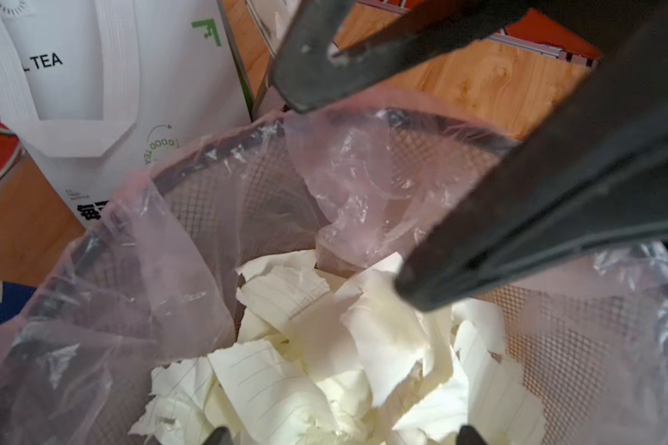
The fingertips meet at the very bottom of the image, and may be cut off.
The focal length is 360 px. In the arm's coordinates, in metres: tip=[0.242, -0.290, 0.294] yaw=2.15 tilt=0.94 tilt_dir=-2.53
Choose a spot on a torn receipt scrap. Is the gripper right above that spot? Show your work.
Torn receipt scrap: pixel (350, 380)
Spot straight below the gripper: (355, 440)
Offset right in the image ≈ -0.002 m
Offset up in the image ≈ 0.028 m
Image right, in the arm's axes = (cos(yaw), sin(yaw)) = (cos(2.15), sin(2.15)) = (-0.547, 0.837)
Image up, in the arm's axes = (-sin(yaw), cos(yaw)) = (-0.837, -0.547)
Move = offset right · image right + offset up · image up = -0.002 · (-0.547, 0.837) + 0.028 · (-0.837, -0.547) = (-0.022, -0.017) m
Target = tip + move = (0.242, -0.290) + (-0.022, -0.017) = (0.220, -0.307) m
Length of the move = √((-0.022)² + (-0.017)²) = 0.028 m
Lined up (within 0.02 m)? 0.028 ≥ 0.02, so no
